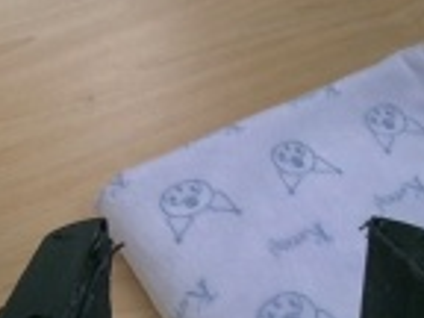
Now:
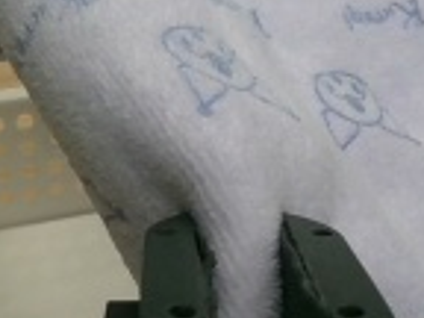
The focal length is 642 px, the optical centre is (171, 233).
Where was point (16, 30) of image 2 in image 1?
moved
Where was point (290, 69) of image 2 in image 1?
moved
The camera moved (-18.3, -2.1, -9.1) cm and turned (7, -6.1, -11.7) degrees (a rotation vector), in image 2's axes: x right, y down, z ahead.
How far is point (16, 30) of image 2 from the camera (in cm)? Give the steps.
Match in image 1: it moved, so can't triangulate
Estimated depth ≈ 10.8 cm
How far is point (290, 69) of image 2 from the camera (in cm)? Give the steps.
Match in image 1: it moved, so can't triangulate
Estimated depth ≈ 14.3 cm
